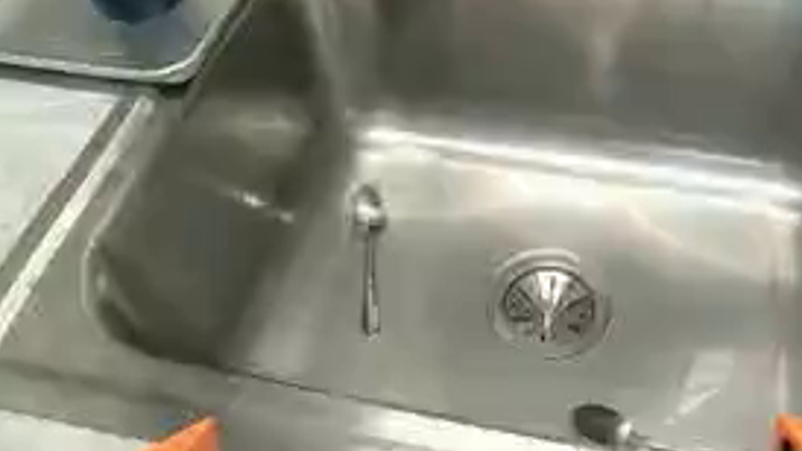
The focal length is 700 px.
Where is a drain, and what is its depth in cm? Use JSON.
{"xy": [542, 308], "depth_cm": 64.7}
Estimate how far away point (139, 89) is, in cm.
50.4
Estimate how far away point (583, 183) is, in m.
0.703
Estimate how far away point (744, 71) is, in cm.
61.3
